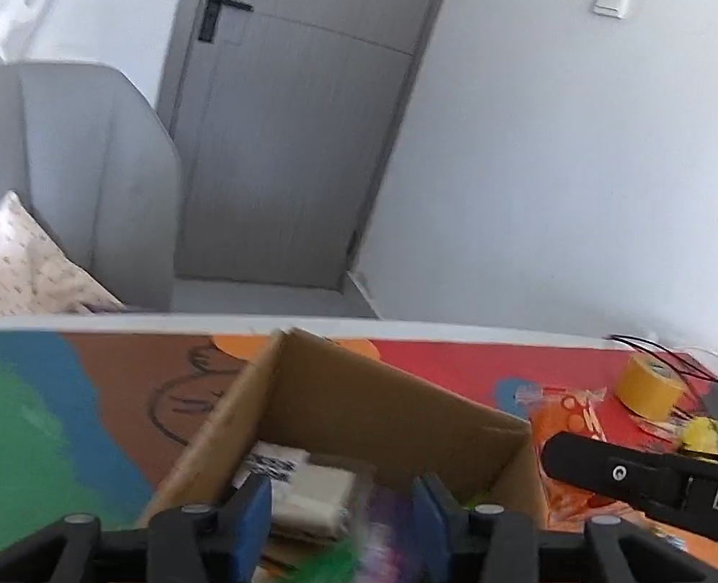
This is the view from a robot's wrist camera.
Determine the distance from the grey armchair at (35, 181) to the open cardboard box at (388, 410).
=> Approx. 67.9 cm
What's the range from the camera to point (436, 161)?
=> Approx. 174.2 cm
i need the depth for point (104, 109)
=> Approx. 74.1 cm
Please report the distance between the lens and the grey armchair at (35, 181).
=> Approx. 68.9 cm
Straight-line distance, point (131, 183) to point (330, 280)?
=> Approx. 148.5 cm
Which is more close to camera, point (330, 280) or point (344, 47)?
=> Point (344, 47)
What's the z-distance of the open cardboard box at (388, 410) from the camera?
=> Approx. 29.6 cm
